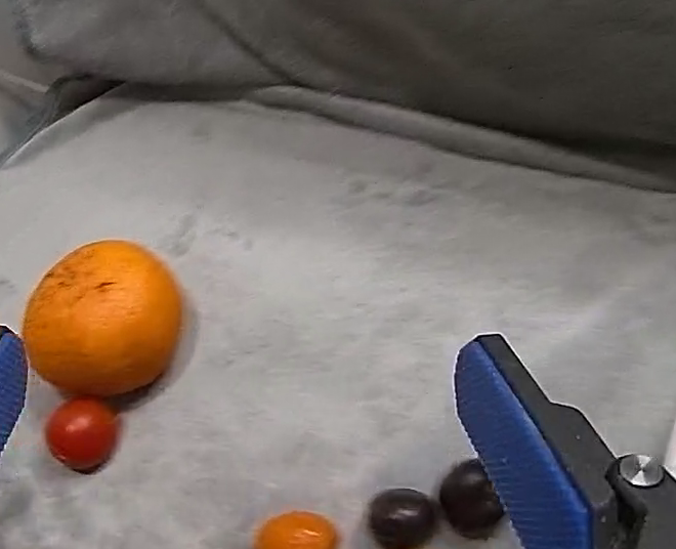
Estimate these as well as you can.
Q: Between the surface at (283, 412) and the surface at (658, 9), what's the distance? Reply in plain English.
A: They're about 21.8 centimetres apart.
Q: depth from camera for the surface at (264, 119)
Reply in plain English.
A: About 36.1 centimetres.
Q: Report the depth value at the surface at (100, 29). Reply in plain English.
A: 34.4 centimetres.
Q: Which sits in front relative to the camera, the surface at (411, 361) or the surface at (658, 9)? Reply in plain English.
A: The surface at (658, 9) is nearer.
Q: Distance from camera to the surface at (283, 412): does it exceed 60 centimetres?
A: nope
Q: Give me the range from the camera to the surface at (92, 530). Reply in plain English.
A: Estimated at 23.4 centimetres.
